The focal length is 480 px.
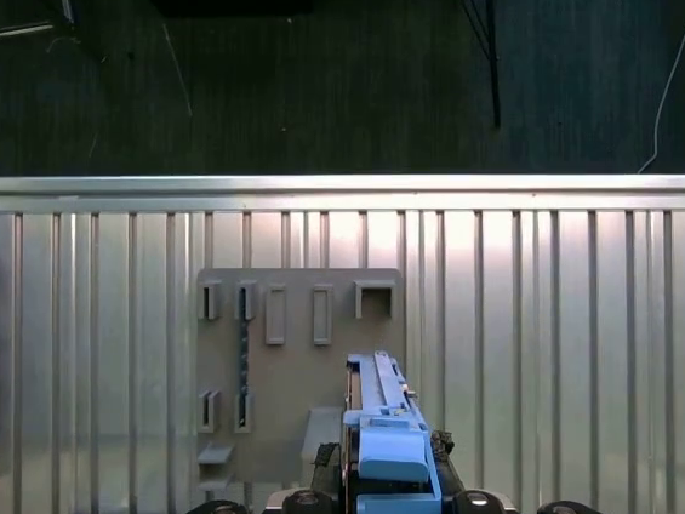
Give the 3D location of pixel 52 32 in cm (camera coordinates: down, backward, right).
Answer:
(-56.2, -120.9, -72.4)

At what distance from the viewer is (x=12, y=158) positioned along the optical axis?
1.323 m

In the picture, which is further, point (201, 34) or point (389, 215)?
point (201, 34)

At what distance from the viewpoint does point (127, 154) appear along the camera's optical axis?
1318 mm

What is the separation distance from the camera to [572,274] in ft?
1.606

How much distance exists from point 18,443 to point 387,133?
3.491ft

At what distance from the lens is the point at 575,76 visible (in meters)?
1.299

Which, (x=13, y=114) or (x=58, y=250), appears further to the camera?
(x=13, y=114)

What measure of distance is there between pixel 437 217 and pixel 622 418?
285 millimetres

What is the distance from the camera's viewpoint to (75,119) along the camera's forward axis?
1324 millimetres

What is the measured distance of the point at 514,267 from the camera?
1.611ft

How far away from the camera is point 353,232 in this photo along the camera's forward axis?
0.494m

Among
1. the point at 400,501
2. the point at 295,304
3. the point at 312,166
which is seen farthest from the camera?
the point at 312,166

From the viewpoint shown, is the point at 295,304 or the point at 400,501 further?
the point at 295,304

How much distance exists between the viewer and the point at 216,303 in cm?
47.4

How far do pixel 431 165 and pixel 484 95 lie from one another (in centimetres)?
24.3

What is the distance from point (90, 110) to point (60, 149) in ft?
0.442

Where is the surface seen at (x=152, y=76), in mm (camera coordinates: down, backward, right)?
(-494, -1325, -522)

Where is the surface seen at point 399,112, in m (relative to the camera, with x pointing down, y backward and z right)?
(-0.392, -1.301, 0.155)

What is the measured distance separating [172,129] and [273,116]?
0.277m

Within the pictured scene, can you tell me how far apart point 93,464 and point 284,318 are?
251mm

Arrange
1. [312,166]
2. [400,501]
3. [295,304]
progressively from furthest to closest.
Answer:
[312,166] > [295,304] > [400,501]

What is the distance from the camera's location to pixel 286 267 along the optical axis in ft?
1.615
